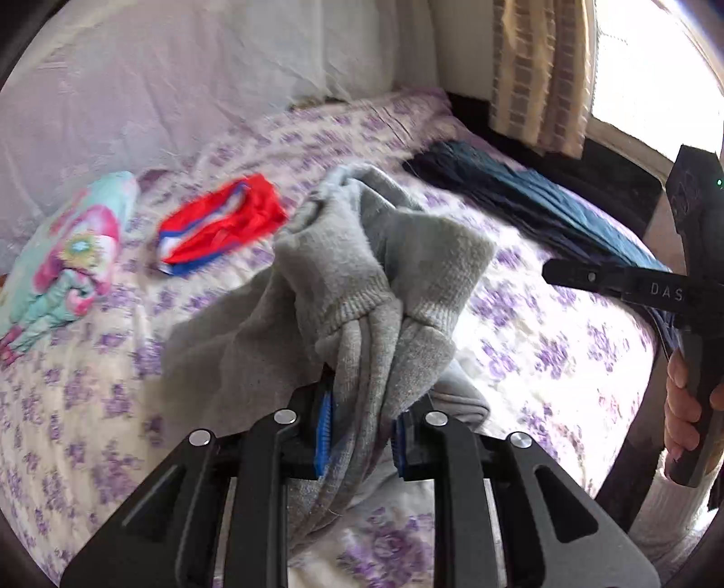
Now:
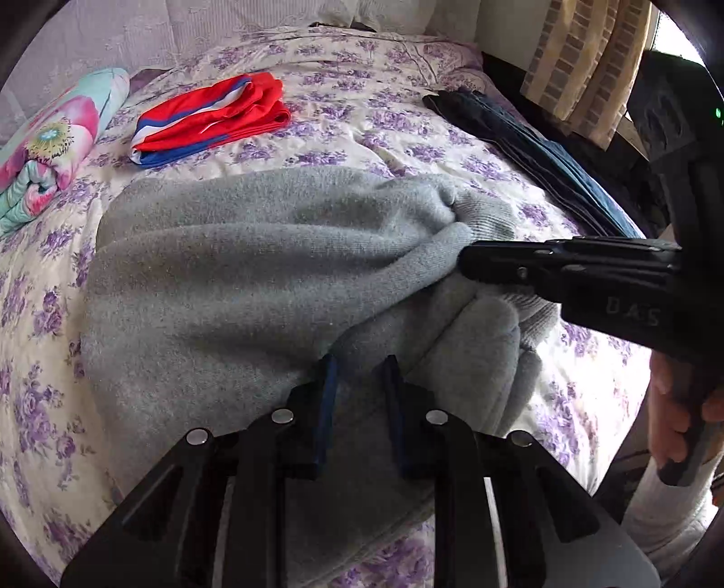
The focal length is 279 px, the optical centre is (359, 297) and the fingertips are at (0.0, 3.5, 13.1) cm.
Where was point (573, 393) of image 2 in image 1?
[549, 412]
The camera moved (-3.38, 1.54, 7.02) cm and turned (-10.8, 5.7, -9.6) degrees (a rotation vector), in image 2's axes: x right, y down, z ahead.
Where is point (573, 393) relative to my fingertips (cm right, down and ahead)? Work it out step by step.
In image 1: (549, 412)
Lens distortion: too large to triangulate
Depth ≈ 16.8 cm
Right of the camera ≈ 17.5 cm
Down from the camera ≈ 7.9 cm
From the fingertips = (right, down, depth) - fingertips = (17.5, 7.9, 16.8) - (0.0, 3.5, 13.1) = (17.5, 4.4, 3.7) cm
If I closed now, would that point be between the fingertips? no
